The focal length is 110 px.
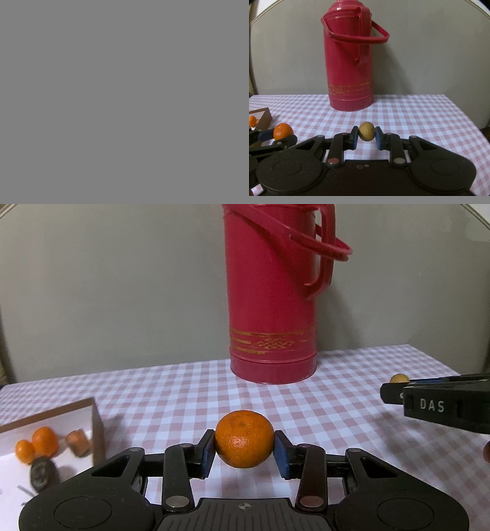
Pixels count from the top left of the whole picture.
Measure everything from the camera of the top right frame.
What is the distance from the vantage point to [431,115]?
295 millimetres

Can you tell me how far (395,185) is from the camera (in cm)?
3.9

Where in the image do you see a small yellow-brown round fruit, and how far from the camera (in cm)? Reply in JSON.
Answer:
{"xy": [366, 131], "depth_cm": 13.0}

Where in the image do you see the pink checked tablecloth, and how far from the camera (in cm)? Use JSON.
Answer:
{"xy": [422, 114], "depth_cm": 30.1}

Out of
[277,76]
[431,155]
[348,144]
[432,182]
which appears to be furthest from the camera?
[277,76]

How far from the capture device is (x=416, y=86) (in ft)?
1.42

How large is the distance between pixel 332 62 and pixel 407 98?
286 millimetres

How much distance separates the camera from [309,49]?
1.300 ft

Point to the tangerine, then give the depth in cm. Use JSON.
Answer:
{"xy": [283, 131], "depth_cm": 14.2}

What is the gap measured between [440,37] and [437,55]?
0.08 meters

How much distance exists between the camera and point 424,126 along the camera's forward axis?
255 millimetres

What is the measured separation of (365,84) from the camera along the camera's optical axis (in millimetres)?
316

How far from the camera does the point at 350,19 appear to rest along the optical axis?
0.22 metres

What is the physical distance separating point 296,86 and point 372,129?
513mm

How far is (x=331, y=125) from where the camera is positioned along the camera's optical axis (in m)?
0.27

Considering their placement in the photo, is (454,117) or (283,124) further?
(454,117)

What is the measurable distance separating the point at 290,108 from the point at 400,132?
0.37 m

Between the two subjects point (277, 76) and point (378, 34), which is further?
point (277, 76)

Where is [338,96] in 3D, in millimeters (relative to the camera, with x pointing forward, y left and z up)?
(315, 83, 16)

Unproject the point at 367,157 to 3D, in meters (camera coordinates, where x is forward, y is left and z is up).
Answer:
(0.187, -0.001, -0.101)
